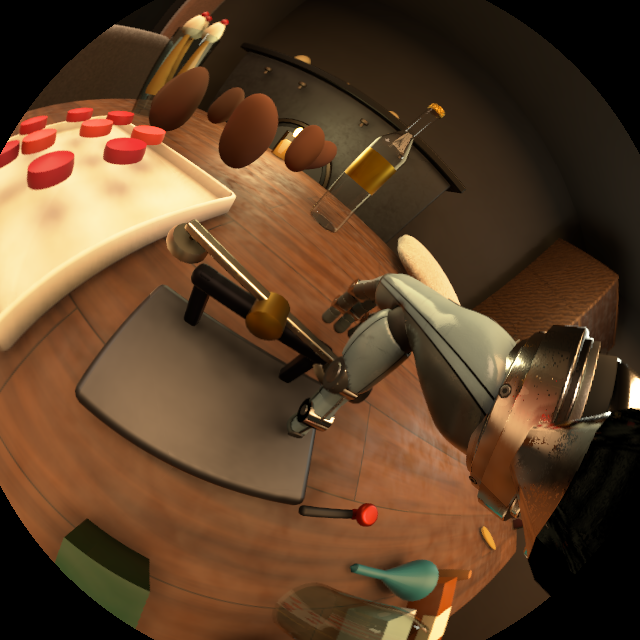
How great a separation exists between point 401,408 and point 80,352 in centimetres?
39.6

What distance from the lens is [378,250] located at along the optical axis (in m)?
0.79

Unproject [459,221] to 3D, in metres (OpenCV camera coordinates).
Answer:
(1.260, -0.890, 1.540)

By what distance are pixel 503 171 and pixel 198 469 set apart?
244.0cm

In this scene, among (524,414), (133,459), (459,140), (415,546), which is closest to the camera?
(524,414)

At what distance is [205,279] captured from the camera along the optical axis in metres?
0.12

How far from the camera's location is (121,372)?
0.09 meters

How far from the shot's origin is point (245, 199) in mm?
363

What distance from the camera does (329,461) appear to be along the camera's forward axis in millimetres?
183

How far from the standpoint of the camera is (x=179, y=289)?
0.18m

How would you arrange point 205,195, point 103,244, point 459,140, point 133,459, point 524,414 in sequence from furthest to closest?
point 459,140
point 205,195
point 103,244
point 133,459
point 524,414

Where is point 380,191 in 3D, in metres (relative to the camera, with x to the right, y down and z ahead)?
(0.337, -0.715, 1.031)

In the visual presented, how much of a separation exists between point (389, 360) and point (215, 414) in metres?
0.12

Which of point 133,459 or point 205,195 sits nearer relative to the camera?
point 133,459

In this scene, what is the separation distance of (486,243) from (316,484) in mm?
2292

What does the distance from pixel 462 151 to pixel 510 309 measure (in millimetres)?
1406

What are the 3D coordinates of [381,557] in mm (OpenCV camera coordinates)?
(69, 266, 130)

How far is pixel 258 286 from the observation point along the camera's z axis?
0.378 ft

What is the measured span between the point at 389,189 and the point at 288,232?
943 millimetres

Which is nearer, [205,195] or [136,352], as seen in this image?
[136,352]

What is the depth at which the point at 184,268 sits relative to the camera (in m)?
0.20

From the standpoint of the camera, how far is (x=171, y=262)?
0.19 metres

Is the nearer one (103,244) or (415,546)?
(103,244)
